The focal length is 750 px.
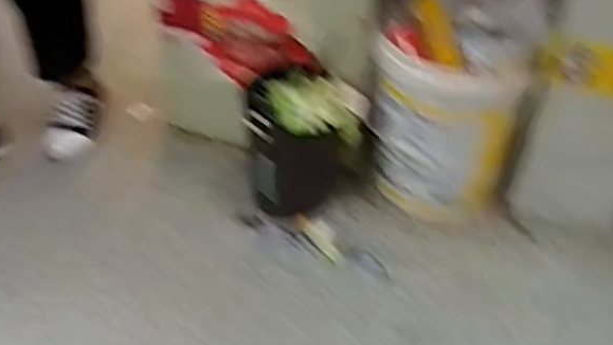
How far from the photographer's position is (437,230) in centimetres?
136.3

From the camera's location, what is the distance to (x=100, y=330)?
129.5 centimetres

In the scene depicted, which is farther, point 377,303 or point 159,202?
point 159,202

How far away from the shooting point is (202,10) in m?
1.338

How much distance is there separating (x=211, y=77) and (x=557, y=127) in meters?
0.671

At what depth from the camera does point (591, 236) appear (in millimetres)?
1467

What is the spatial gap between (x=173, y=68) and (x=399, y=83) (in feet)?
1.656

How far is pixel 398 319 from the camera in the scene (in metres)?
1.270

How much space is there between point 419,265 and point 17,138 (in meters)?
0.875

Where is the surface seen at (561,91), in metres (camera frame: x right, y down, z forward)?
(0.429, -0.136, 1.261)

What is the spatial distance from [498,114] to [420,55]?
6.81 inches

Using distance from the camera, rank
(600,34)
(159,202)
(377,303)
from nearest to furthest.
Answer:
(600,34), (377,303), (159,202)

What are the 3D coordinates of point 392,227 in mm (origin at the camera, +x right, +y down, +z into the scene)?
(156, 99, 1373)

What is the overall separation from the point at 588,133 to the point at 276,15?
1.906ft

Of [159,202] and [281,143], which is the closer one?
[281,143]

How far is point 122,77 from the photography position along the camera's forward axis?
1.561 meters

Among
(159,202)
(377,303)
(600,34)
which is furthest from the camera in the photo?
(159,202)

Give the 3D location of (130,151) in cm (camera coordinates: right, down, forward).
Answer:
(-37.8, -4.5, 162.1)

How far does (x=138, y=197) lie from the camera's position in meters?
1.635

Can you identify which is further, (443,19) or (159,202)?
(159,202)

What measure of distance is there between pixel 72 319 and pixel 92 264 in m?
0.103

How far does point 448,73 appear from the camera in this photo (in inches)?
48.68

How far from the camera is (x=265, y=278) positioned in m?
1.341
